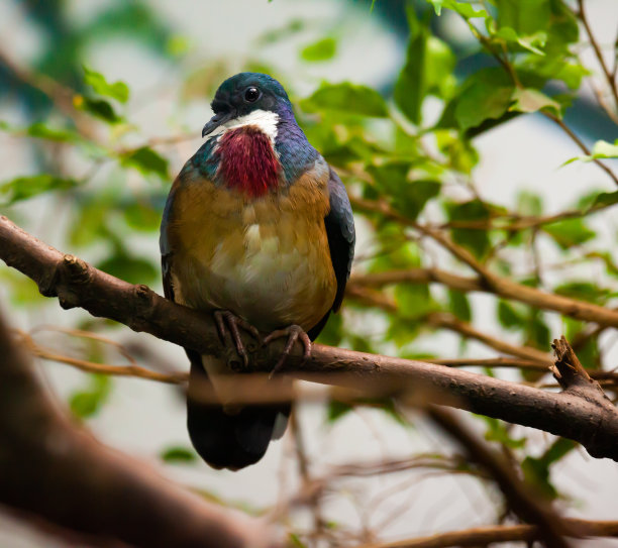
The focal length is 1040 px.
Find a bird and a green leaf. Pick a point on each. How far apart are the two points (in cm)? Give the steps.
Bird: at (253, 254), depth ~ 59.8 cm
Green leaf: at (412, 72), depth ~ 66.8 cm
Gap in the image plane ~ 15.4 cm
Depth gap = 66.8 - 59.8 = 7.0 cm
Straight-line distance = sqrt(gap in the image plane**2 + depth gap**2) = sqrt(15.4**2 + 7.0**2) = 16.9 cm
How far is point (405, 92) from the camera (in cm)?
67.7
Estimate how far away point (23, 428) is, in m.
0.39
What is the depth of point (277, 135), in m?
0.63
